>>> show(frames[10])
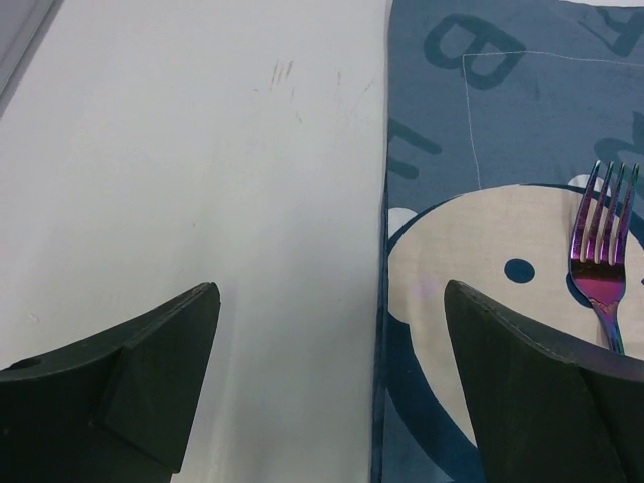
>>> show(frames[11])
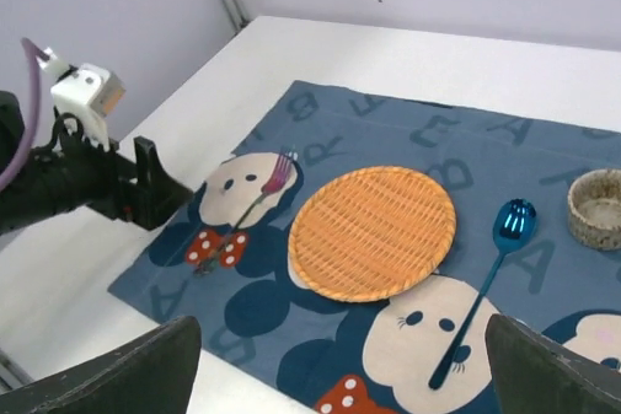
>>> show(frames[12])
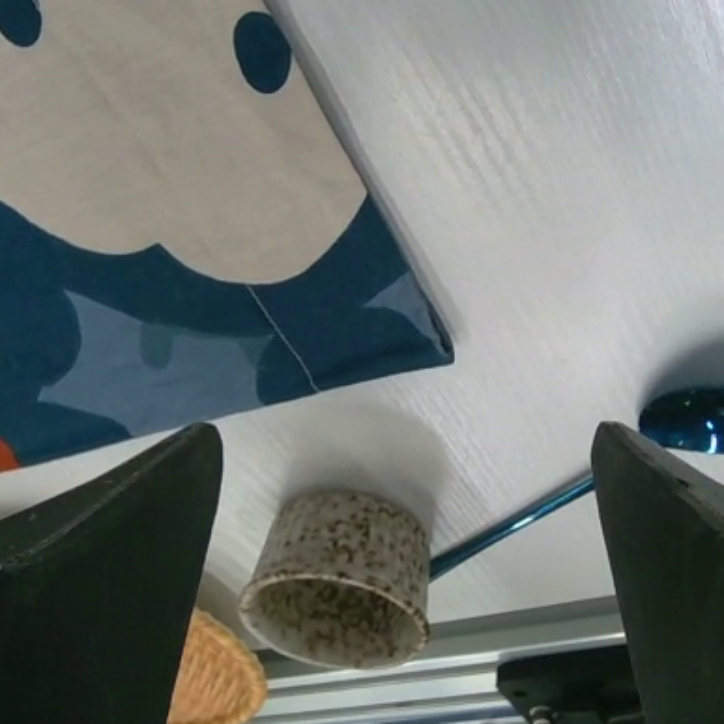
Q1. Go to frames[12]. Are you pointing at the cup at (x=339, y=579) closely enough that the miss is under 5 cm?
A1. No.

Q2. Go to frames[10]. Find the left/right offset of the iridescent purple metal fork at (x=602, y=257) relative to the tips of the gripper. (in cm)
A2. Right: 13.4 cm.

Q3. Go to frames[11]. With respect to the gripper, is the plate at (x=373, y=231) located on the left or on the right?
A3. Right.

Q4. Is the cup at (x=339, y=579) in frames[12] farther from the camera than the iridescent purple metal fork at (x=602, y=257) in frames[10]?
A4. Yes.

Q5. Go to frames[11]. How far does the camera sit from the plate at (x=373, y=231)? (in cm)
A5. 52.3 cm.

